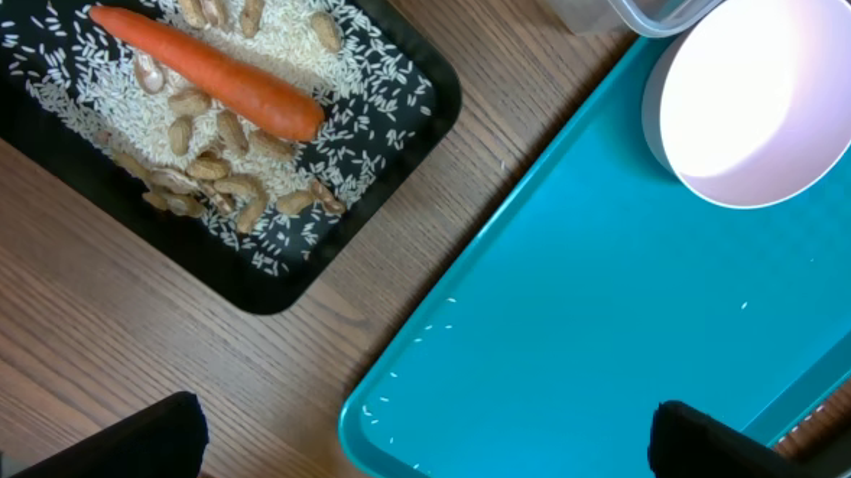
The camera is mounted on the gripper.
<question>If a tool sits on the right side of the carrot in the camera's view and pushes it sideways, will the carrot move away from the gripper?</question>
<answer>yes</answer>
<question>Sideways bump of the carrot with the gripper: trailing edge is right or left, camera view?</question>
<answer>right</answer>
